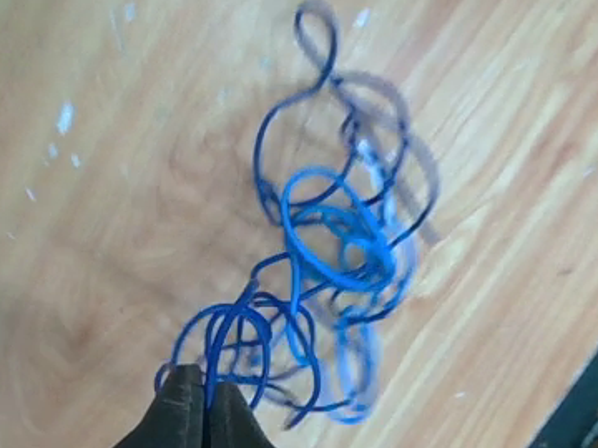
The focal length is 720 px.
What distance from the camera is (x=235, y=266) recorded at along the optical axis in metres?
0.25

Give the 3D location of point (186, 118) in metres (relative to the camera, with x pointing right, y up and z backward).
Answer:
(-0.037, 0.034, -0.235)

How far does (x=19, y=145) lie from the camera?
223mm

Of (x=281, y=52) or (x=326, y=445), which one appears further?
(x=326, y=445)

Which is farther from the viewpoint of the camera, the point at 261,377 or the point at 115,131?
the point at 261,377

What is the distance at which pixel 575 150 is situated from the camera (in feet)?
0.89

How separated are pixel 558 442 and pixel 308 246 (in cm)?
13.8

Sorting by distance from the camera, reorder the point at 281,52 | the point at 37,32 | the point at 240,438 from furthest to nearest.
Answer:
the point at 281,52 > the point at 37,32 > the point at 240,438

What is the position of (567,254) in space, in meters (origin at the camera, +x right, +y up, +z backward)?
(0.097, -0.012, -0.276)

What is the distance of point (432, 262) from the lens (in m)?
0.26

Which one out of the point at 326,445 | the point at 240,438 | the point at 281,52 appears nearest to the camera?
the point at 240,438

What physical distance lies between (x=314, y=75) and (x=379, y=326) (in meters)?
0.09

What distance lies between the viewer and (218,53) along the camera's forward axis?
23.4 cm

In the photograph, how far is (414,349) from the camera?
0.27 metres

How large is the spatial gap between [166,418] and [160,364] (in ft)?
0.46

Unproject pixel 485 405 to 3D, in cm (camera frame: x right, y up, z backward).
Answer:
(7.1, -7.0, -27.8)

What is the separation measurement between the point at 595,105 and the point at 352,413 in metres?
0.14

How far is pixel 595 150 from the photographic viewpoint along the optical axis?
27.2cm

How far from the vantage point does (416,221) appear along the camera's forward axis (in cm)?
26.0

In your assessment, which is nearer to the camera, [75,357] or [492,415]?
[75,357]

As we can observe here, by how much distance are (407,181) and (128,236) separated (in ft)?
0.32

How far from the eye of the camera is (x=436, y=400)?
273 mm
